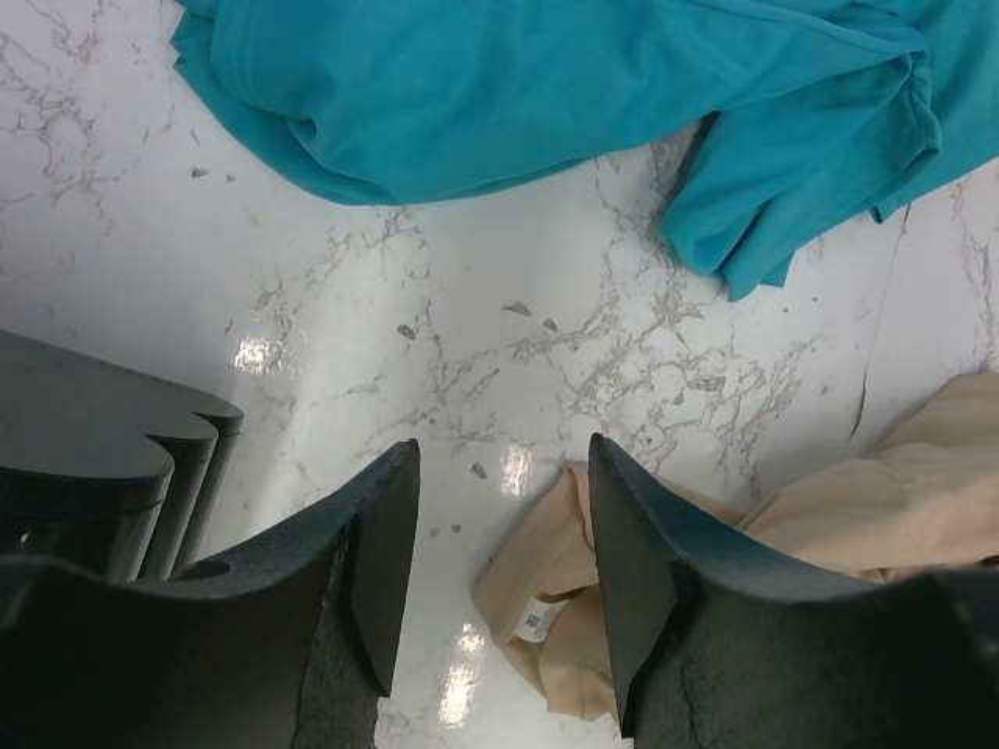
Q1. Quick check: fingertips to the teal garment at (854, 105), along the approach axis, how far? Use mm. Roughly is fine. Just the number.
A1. 236

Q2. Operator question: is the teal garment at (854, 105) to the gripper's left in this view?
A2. no

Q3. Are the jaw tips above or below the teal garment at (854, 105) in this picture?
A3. below

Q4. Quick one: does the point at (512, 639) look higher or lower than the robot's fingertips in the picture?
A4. lower

